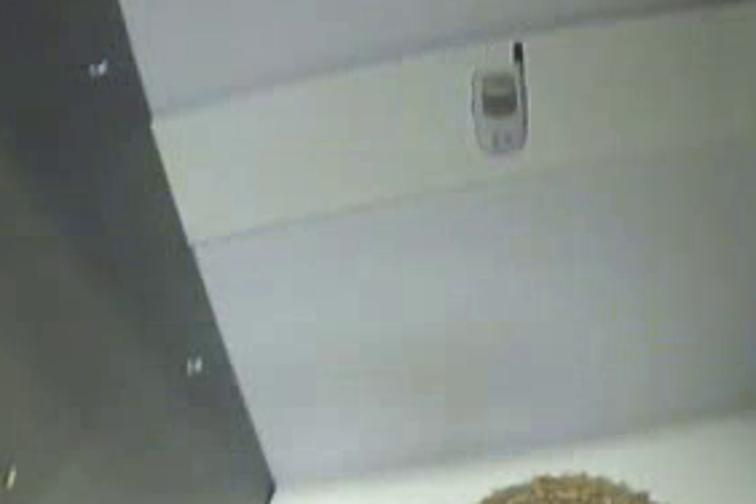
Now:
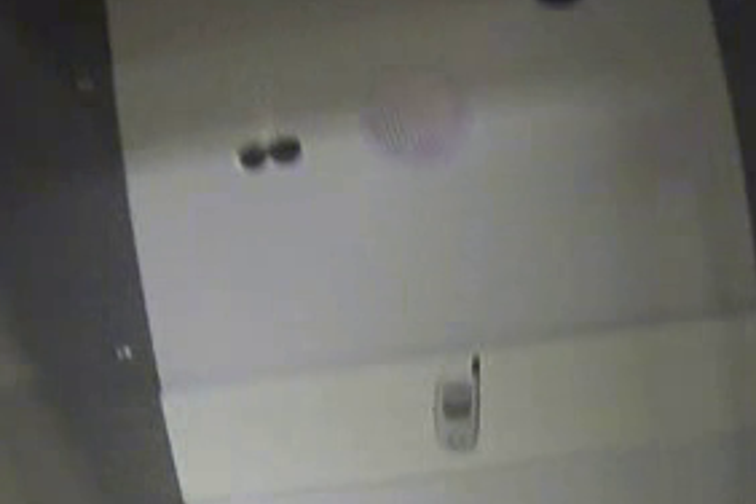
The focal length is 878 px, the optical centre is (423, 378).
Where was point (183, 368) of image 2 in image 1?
[174, 88]
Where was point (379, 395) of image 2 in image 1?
[404, 96]
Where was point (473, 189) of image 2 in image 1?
out of view
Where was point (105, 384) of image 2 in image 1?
[77, 110]
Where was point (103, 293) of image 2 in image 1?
[66, 10]
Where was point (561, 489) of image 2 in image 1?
[627, 204]
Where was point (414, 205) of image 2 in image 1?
out of view
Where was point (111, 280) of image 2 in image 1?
out of view
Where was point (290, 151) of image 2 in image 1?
out of view
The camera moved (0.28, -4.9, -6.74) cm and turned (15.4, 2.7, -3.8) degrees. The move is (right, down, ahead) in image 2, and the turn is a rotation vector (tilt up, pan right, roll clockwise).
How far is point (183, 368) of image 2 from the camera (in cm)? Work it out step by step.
Same point in image 1: (174, 88)
Lens distortion: too large to triangulate
Estimated depth ≈ 47.6 cm
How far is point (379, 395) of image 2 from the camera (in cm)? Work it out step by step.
Same point in image 1: (404, 96)
Lens distortion: too large to triangulate
Estimated depth ≈ 47.7 cm
